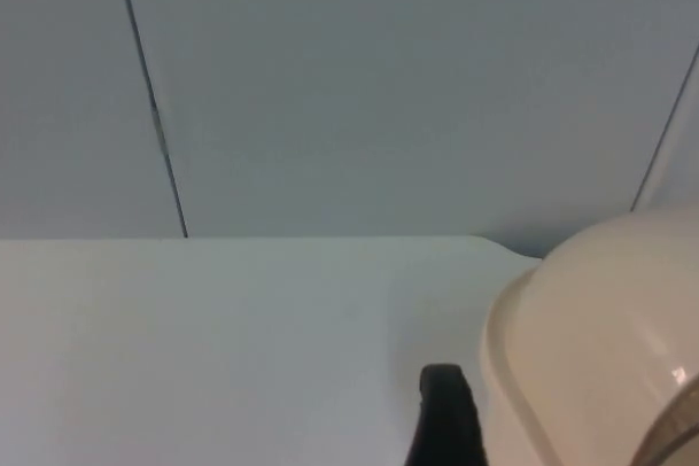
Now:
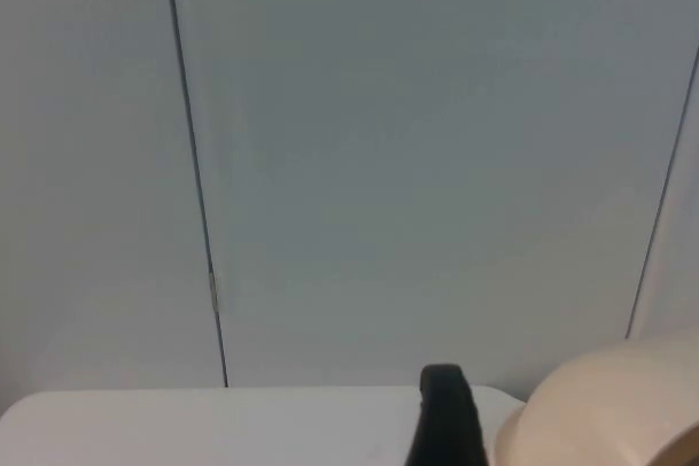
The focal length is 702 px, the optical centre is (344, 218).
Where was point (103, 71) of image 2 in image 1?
out of view
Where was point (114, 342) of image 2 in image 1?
[48, 188]
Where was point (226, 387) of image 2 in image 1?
[184, 237]
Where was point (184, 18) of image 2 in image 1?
out of view
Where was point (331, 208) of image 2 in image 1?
[297, 28]
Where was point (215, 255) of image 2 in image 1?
[156, 87]
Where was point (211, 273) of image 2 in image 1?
[154, 109]
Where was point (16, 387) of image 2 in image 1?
out of view
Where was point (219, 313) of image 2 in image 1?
[169, 157]
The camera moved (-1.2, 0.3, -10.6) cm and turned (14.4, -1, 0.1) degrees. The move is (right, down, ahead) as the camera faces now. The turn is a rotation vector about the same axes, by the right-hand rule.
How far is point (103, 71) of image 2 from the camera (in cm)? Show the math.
Match in image 1: out of view, so can't triangulate
Depth ≈ 53.5 cm
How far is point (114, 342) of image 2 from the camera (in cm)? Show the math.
Match in image 1: (48, 188)
Lens distortion: small
Without the rotation = (48, 188) rotated by (-14.4, 1, -0.1) degrees = (56, 367)
Disparity in x = 56 - 114 = -58 px
Pixels from centre = 56 - 344 = -288 px
Depth = (focal length · move right - pixels from centre · move ahead) / disparity = (702 · (-1.2) - (-288) · (-10.6)) / (-58) = (-842.4 - 3052.8) / (-58) = -3895.2 / (-58) = 67.2 cm
